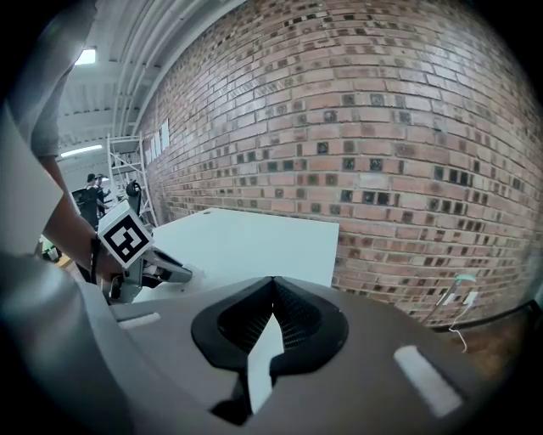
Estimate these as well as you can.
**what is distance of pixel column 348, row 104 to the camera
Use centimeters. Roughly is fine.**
Roughly 34 centimeters.

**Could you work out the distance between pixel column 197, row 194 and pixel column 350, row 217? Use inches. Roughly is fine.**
Straight line: 41 inches.

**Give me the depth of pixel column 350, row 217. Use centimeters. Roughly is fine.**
Estimated at 46 centimeters.

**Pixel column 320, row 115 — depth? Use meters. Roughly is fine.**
About 0.40 meters from the camera.

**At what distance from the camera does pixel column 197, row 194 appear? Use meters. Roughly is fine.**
About 0.93 meters from the camera.

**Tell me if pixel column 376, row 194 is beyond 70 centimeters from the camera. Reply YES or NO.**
NO

